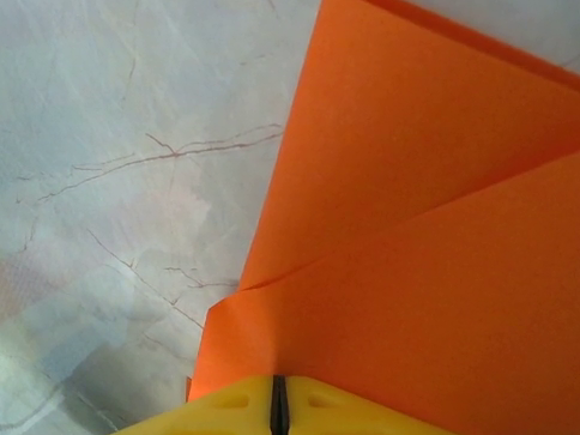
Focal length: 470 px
Find the distance between the paper @ (470,233) and the camera. I need it in cm. Format: JSON
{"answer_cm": 6.0}
Work out how far point (254,344) is from the paper @ (470,233). I need it in cm. Format: JSON
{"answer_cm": 4.8}
Could you estimate how much farther point (22,324) is from the camera than point (254,344)? I need it in cm. Format: JSON
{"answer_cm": 9.0}
Checking: how far is point (215,404) from my camera right now? I need it in cm. Format: JSON
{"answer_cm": 7.6}
How far does point (393,182) lie from the point of view of this shot? I need it in cm. Format: JSON
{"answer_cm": 6.3}
which is nearer, point (198,306) or point (263,1)
Format: JSON
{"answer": "point (263,1)"}
